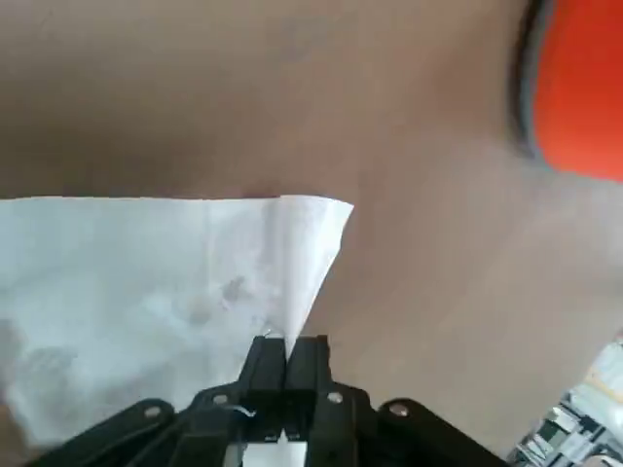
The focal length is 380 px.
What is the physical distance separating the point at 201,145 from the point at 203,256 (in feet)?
0.20

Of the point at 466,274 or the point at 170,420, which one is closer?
the point at 170,420

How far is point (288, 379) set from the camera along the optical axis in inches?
4.46

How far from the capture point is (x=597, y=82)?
215 mm

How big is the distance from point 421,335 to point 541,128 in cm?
18.9

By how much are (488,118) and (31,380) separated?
311 millimetres

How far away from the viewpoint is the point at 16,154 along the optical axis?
0.14 m

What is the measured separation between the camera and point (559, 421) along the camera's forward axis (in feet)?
3.78

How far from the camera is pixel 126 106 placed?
0.15 m

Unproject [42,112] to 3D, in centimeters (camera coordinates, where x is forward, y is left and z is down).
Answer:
(13.8, 10.1, -4.6)

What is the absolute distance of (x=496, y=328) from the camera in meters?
0.41

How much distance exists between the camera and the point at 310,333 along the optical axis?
25.9 centimetres

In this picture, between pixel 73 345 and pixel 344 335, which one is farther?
pixel 344 335

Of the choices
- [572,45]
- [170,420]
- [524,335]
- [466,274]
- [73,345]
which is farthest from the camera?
[524,335]

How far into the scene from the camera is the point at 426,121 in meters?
0.23

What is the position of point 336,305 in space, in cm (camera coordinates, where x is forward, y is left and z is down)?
(26.1, -1.5, 4.7)

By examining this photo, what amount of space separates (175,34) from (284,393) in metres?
0.14

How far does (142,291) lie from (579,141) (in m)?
0.28

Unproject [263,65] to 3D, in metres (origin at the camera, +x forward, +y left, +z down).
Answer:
(0.172, 0.023, -0.079)

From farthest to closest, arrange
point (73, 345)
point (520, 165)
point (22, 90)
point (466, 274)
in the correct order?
point (466, 274), point (520, 165), point (73, 345), point (22, 90)

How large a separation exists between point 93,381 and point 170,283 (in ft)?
0.21

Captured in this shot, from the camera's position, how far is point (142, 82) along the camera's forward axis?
15.0 cm
